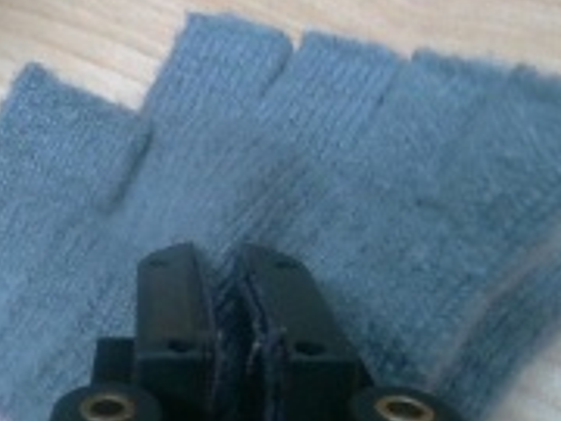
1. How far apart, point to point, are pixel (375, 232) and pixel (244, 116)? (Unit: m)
0.033
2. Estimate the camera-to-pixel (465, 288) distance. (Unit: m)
0.106
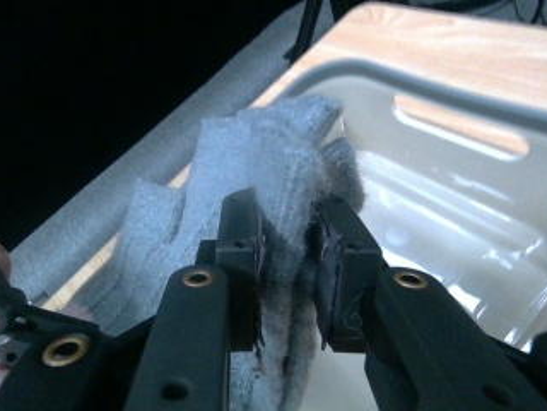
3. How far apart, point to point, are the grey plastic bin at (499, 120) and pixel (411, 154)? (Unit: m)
0.079
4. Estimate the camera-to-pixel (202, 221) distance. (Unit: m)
0.145
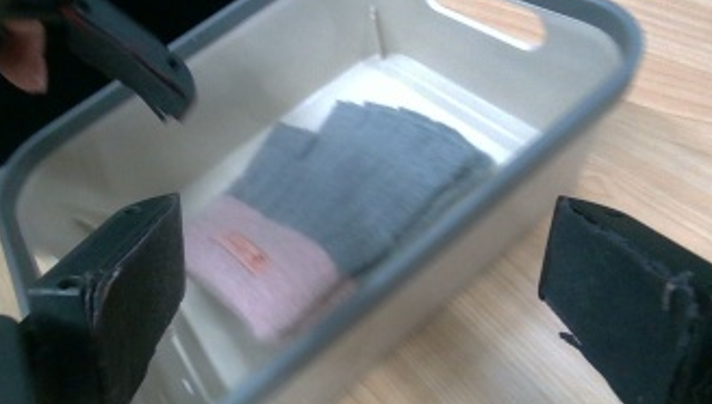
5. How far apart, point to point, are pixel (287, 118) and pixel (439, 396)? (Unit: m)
0.206
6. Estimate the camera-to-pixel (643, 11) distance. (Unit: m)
0.325
